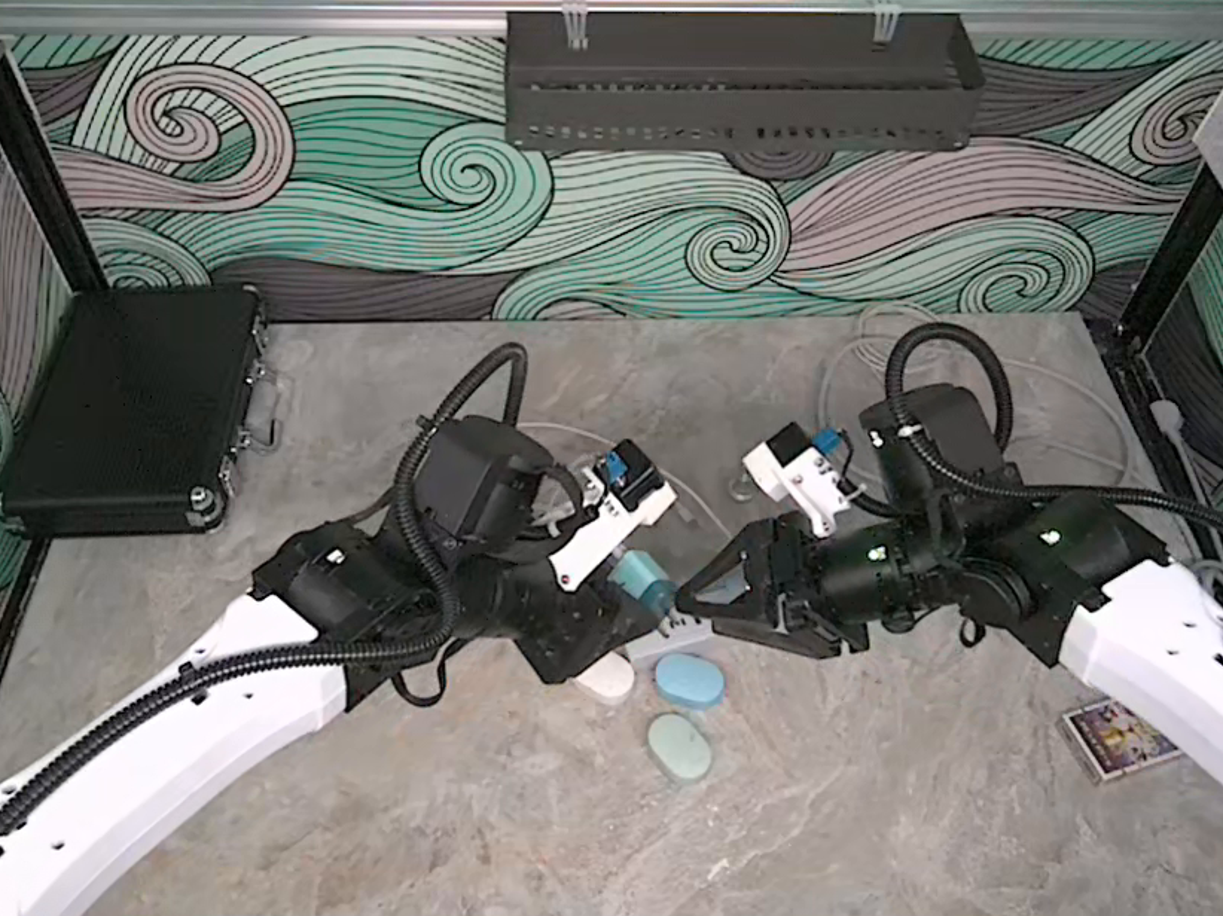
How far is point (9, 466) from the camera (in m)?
1.049
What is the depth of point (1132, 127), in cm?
108.5
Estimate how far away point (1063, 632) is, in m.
0.536
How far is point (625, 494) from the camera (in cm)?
64.5
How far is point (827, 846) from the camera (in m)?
0.863
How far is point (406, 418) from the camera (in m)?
1.151
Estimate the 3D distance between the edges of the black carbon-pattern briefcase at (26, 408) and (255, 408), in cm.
22.7
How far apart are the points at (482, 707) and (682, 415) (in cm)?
38.6
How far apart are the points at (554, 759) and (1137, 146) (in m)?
0.839
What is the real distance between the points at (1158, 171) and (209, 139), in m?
0.978
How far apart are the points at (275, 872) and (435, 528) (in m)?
0.440
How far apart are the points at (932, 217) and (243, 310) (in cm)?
75.6
